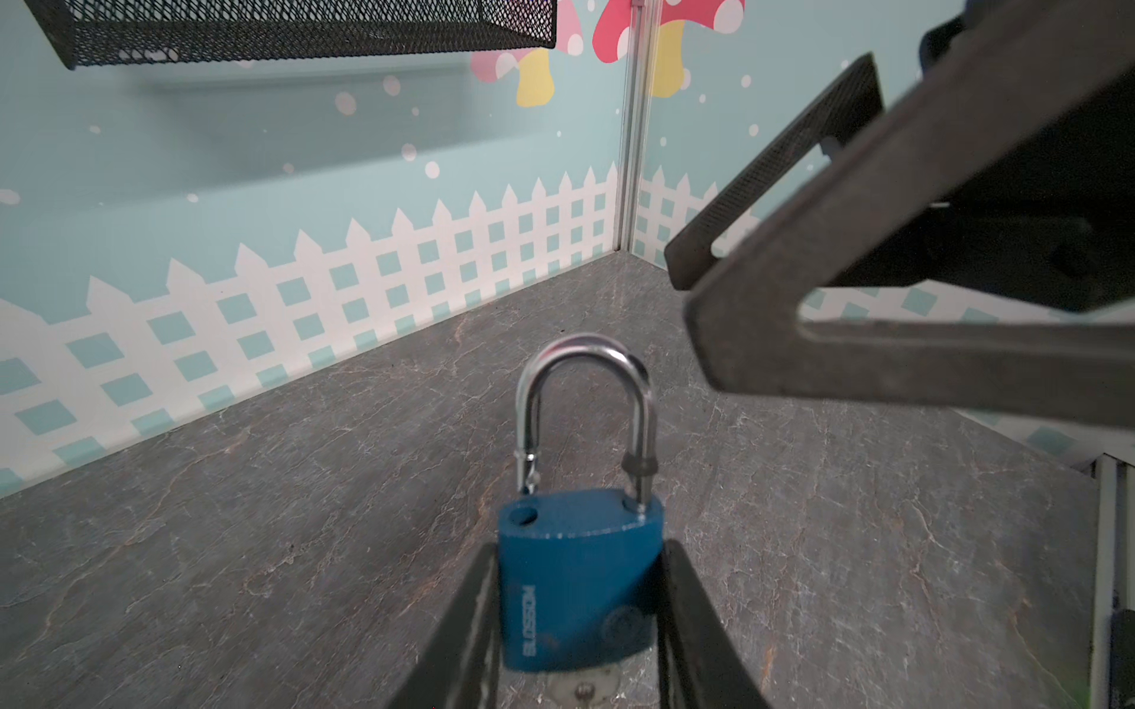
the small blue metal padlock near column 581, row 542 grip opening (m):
0.034
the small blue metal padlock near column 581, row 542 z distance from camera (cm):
8.3
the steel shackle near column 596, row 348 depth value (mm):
90
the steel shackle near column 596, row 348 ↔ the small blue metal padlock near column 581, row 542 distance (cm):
3.9
